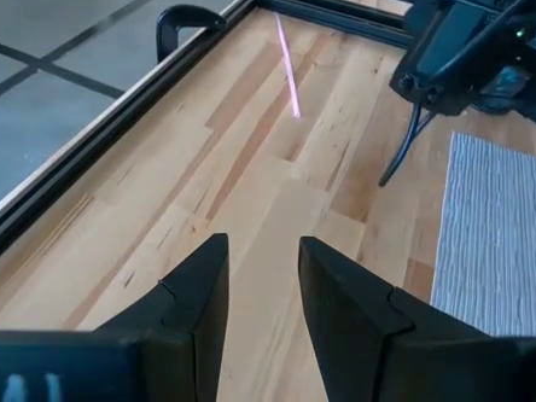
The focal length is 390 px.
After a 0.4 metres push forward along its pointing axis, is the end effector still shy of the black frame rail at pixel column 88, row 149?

No.

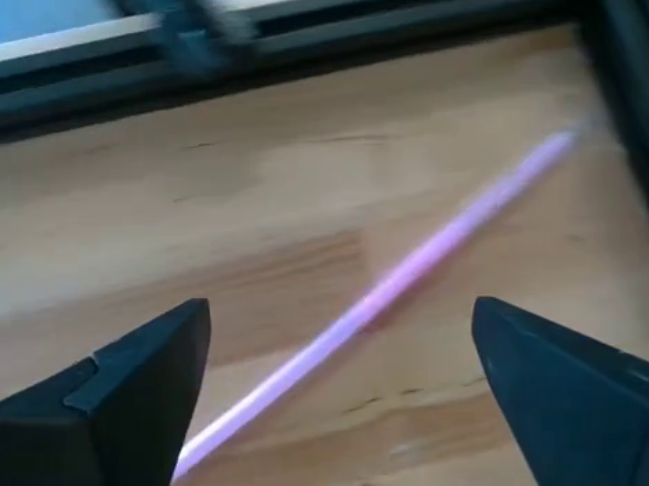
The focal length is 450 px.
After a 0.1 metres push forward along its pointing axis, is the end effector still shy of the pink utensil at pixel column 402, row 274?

No.

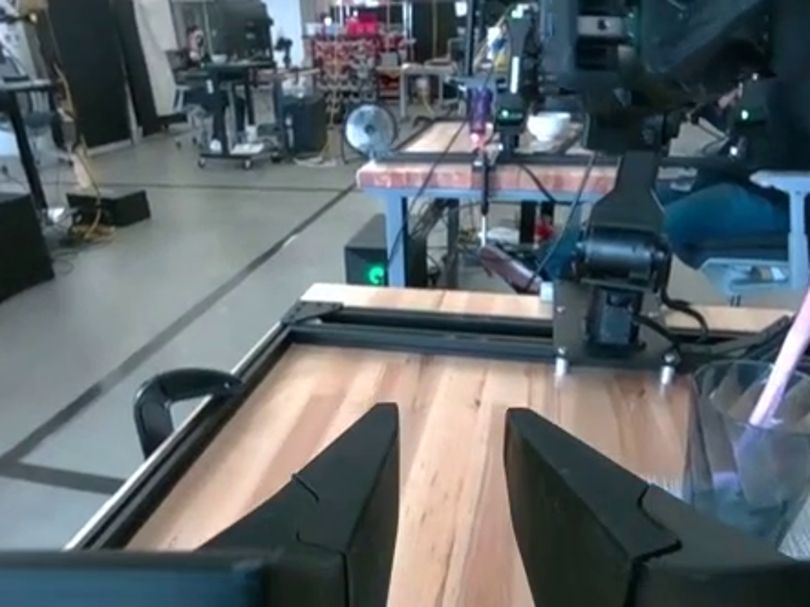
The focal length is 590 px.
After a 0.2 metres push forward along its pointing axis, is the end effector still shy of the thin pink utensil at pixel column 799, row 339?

No.

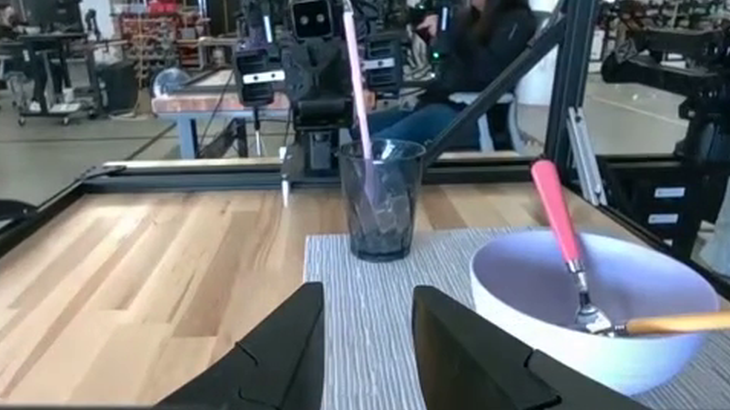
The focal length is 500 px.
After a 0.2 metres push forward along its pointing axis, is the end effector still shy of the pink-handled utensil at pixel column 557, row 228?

Yes.

